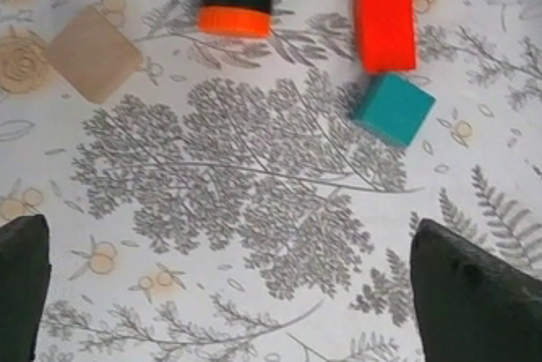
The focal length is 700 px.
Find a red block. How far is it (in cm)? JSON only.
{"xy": [387, 47], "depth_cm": 31.4}
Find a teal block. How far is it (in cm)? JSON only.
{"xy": [391, 111], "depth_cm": 30.6}
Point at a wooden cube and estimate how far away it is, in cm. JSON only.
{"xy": [91, 54], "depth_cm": 29.5}
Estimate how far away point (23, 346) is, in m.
0.129
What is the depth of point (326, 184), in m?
0.330
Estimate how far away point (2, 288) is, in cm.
11.7
